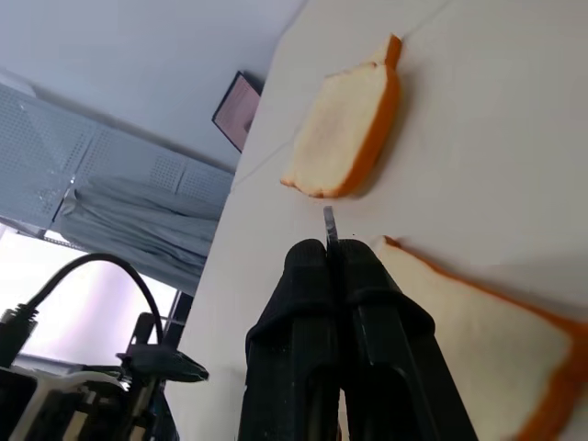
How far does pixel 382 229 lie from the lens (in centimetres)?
21.6

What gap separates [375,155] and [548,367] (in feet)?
0.52

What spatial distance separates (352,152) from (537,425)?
173 millimetres

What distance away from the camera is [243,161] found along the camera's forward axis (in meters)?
0.69

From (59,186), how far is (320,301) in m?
1.46

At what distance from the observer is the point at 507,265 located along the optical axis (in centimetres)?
13.5

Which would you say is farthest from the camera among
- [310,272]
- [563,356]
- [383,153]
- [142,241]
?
[142,241]

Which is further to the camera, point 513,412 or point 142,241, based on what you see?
point 142,241

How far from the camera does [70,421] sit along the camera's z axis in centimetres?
20.8

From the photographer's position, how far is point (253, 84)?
1.01 m

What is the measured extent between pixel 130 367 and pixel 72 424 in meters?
0.04

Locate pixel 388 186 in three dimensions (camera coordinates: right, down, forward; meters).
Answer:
(0.062, -0.022, 0.228)

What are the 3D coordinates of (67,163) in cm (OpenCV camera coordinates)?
(-80.1, -20.9, 128.5)

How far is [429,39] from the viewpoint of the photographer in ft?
0.80

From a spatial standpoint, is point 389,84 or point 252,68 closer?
point 389,84

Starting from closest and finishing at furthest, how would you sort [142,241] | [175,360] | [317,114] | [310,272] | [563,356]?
[310,272] → [563,356] → [175,360] → [317,114] → [142,241]

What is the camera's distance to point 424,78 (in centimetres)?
23.2

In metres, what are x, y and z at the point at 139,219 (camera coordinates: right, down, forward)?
(-0.545, -0.007, 1.301)

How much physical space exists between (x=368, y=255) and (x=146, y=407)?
0.742 ft

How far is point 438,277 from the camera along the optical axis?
158 mm

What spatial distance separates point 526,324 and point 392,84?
172 millimetres

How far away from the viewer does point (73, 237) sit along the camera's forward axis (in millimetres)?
1251

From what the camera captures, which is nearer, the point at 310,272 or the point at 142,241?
the point at 310,272
